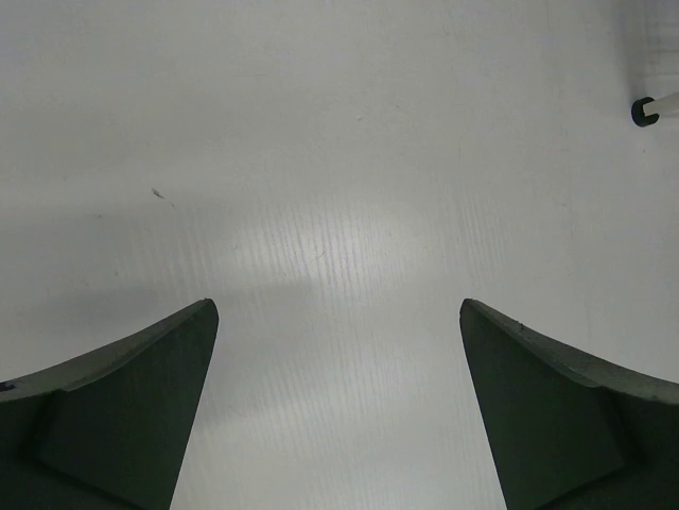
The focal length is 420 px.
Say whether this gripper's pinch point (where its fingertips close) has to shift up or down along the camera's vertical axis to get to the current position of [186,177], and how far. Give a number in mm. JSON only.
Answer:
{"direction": "up", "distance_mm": 66}

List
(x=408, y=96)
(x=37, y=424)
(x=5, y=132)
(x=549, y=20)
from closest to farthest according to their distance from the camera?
(x=37, y=424) → (x=5, y=132) → (x=408, y=96) → (x=549, y=20)

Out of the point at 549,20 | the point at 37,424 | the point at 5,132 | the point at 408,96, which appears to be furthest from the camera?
the point at 549,20

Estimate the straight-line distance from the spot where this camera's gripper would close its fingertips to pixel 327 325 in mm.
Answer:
123

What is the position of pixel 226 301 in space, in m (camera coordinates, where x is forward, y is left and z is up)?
(0.251, 0.070, -0.024)

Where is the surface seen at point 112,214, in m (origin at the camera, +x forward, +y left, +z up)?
(0.233, 0.129, 0.027)

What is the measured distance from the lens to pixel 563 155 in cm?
32.3

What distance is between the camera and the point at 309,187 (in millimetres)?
264

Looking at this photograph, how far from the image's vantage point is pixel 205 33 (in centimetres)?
24.5

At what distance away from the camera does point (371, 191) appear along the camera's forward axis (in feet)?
0.907

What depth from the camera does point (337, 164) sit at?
0.270 m

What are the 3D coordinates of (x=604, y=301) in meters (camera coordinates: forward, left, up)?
(0.337, -0.214, -0.032)

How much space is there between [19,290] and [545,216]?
34.8 centimetres

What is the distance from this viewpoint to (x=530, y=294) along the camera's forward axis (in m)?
0.316

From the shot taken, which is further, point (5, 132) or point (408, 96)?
point (408, 96)

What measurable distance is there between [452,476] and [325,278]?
0.567 ft

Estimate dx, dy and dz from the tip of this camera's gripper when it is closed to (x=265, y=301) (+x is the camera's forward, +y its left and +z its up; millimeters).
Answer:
(109, 46, -7)

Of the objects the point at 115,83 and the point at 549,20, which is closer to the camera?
the point at 115,83

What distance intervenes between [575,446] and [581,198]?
30.4 cm

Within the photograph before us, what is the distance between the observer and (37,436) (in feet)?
0.207

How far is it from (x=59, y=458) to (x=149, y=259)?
0.185 metres

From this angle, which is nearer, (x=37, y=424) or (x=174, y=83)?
(x=37, y=424)

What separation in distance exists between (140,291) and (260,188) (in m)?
0.092

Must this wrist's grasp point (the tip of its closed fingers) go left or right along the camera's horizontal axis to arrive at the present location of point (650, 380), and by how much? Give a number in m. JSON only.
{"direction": "right", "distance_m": 0.060}

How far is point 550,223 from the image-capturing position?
320 mm

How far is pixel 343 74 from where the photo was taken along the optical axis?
10.62 inches

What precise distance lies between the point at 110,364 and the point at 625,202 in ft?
1.276
